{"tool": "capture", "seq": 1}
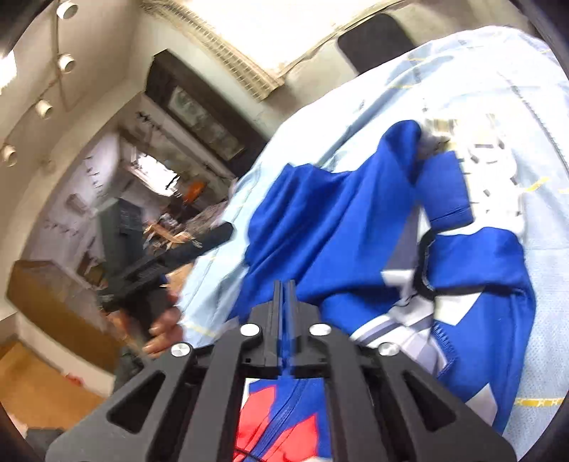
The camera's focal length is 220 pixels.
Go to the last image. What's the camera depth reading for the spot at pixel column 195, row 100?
147 cm

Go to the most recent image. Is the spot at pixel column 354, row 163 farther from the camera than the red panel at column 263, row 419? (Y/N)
Y

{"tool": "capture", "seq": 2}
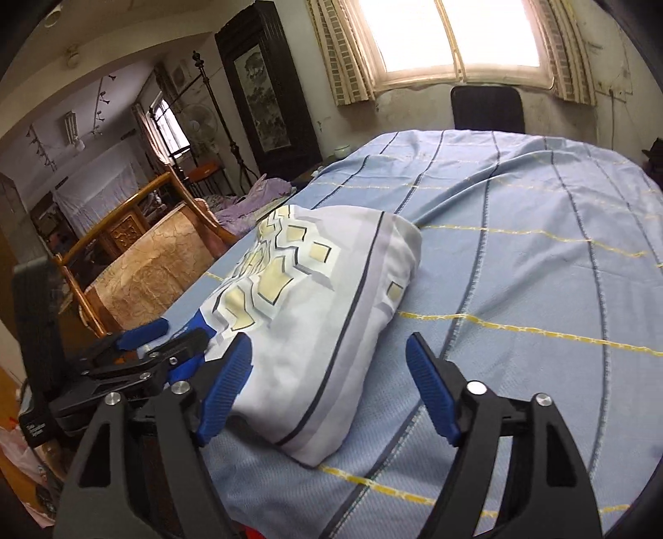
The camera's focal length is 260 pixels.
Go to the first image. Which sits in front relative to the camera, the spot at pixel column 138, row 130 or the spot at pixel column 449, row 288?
the spot at pixel column 449, row 288

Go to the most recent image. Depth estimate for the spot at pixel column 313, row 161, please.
176 cm

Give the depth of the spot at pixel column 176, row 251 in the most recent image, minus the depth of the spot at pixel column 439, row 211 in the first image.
58 cm

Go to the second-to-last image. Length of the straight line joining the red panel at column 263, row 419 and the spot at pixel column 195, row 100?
197 cm

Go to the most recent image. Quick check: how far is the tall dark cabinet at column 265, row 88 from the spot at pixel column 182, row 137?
179 cm

